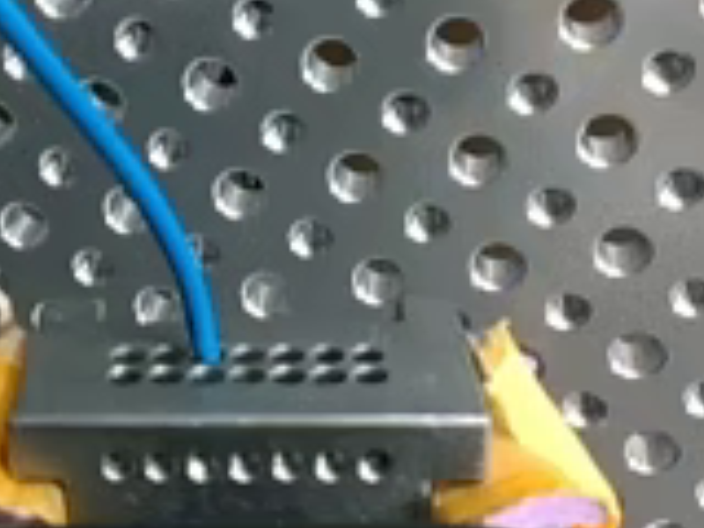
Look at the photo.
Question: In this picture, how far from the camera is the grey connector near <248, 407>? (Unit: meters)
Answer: Roughly 0.114 m

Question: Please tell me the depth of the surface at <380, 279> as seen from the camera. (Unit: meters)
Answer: Roughly 0.232 m

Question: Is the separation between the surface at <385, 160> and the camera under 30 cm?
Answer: Yes

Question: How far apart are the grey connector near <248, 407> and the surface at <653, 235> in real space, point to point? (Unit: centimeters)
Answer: Roughly 12.1 cm

